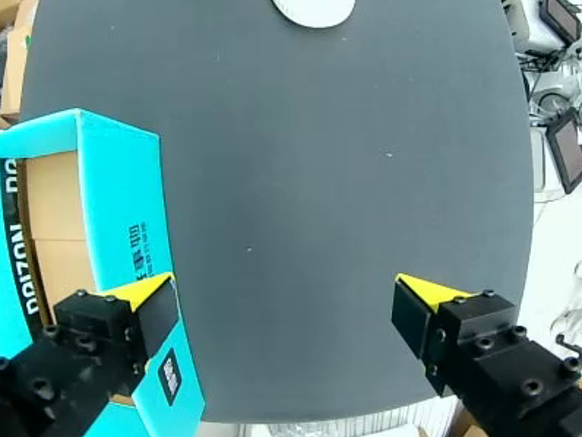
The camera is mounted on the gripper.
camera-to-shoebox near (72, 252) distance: 31.1cm
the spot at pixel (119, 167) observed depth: 21.4cm
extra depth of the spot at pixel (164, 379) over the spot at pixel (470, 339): 18.1cm
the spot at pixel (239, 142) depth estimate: 30.3cm
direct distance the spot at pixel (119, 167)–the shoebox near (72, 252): 18.6cm
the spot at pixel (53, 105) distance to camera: 28.5cm
